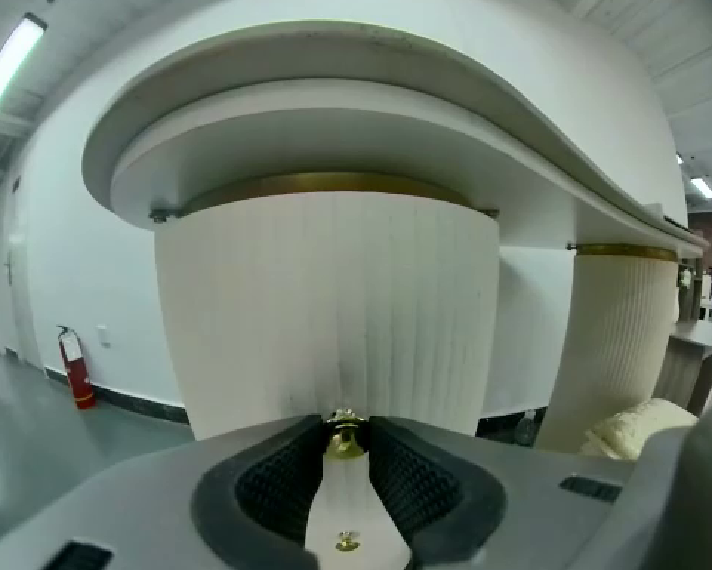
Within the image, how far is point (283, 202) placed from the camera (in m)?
0.11

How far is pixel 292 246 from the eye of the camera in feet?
0.35

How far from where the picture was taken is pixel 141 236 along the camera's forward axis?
676 millimetres

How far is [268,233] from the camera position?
0.11 metres

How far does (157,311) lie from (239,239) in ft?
3.12

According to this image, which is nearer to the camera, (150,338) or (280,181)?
(280,181)

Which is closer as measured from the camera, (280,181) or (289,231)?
(289,231)

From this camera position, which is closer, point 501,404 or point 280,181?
point 280,181

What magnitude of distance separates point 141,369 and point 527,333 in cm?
161.8

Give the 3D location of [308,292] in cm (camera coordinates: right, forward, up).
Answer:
(-2.3, 10.8, -0.3)

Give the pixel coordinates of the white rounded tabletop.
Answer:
(356, 95)

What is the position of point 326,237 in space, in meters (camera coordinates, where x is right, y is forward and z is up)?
(-0.014, 0.109, 0.024)

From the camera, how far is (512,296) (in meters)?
0.67

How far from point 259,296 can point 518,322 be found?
0.84 m

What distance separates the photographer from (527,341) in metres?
0.68

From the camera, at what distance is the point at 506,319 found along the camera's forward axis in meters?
0.67

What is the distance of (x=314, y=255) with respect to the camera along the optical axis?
109mm
